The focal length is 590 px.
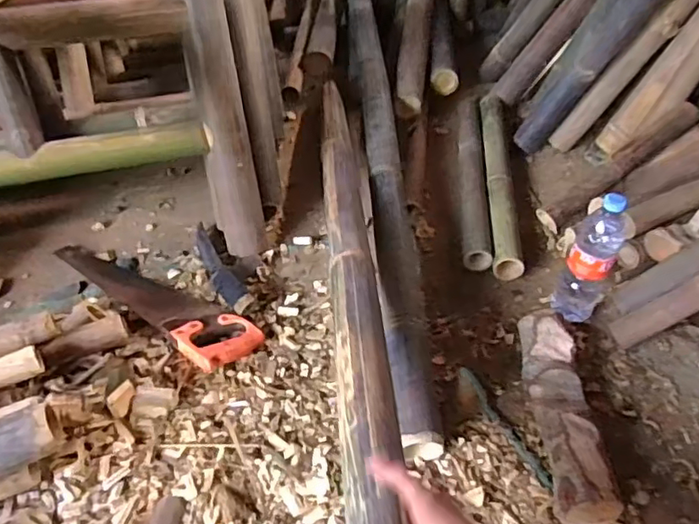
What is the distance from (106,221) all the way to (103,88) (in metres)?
0.279

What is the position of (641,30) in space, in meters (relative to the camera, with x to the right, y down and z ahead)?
(0.612, -0.486, 1.243)

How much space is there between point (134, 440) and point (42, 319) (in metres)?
0.223

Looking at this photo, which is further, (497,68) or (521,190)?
(497,68)

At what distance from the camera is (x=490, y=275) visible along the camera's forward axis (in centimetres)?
106.3

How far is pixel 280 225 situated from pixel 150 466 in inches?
21.83

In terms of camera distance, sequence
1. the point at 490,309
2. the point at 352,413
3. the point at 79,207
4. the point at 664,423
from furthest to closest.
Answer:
the point at 79,207, the point at 490,309, the point at 664,423, the point at 352,413

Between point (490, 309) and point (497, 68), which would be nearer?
point (490, 309)

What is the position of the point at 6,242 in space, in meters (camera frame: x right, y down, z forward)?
(-0.668, -0.039, 1.154)

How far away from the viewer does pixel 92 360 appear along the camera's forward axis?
0.950 meters

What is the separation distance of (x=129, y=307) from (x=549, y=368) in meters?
0.693

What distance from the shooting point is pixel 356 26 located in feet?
5.283

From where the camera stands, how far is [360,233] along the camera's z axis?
3.116 ft

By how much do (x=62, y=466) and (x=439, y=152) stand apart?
39.66 inches

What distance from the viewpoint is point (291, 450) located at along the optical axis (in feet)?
2.698

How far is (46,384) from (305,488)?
0.413 meters

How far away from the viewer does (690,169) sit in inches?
46.24

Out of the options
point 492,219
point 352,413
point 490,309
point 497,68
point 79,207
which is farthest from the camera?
point 497,68

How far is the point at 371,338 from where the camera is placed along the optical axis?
0.748 meters

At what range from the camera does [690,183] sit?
112.5 centimetres

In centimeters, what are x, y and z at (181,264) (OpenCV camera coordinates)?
(-31.8, 0.6, 112.3)

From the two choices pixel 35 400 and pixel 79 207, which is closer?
pixel 35 400

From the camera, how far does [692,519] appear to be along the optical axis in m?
0.740
